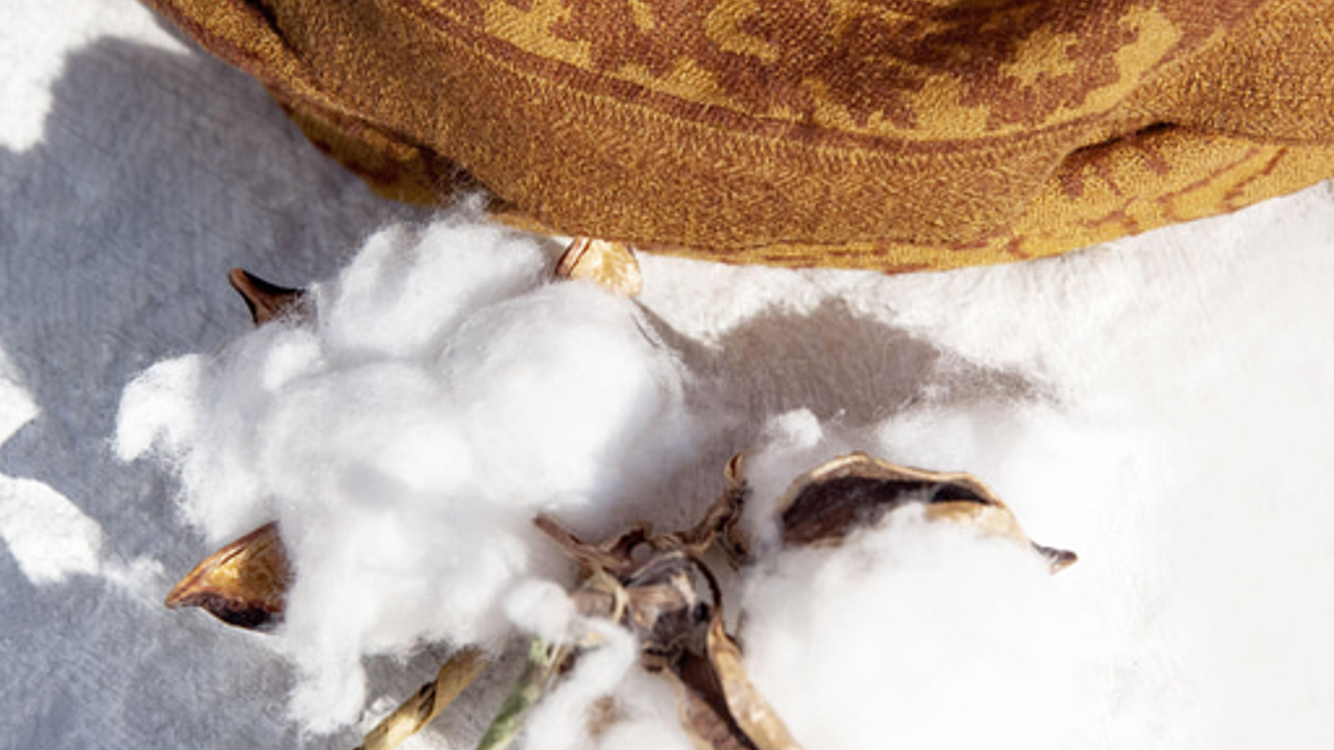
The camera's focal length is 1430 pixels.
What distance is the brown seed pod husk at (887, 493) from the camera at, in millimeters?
Around 180 millimeters.

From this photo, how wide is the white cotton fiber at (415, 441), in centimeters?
Around 7 centimeters.

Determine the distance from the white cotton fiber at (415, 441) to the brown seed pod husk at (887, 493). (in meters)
Around 0.06 meters.

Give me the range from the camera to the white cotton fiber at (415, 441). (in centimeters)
Around 19 centimeters.

